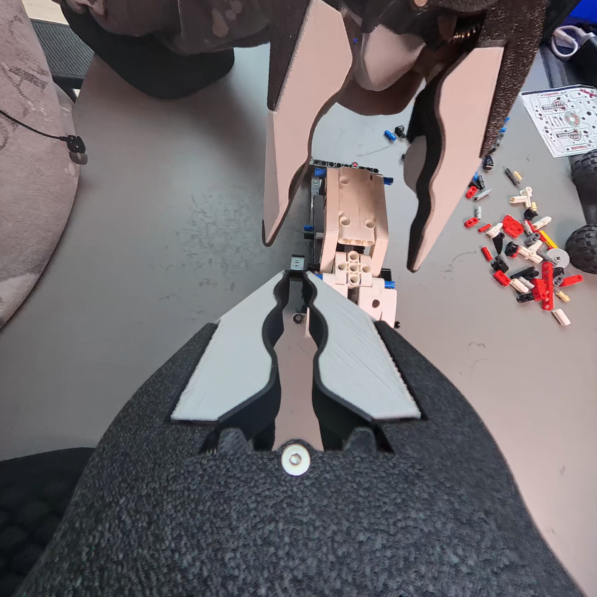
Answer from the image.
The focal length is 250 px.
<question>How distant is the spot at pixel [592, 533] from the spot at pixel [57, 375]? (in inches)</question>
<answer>approx. 17.9 inches</answer>
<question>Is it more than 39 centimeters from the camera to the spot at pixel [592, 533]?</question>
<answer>no</answer>
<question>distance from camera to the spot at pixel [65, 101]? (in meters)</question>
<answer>approx. 0.245 meters</answer>
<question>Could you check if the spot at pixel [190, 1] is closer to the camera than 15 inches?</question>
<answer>yes</answer>
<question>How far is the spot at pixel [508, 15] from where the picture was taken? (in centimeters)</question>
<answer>approx. 9.9 centimeters</answer>
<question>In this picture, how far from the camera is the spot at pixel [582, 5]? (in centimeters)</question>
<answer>approx. 38.2 centimeters</answer>
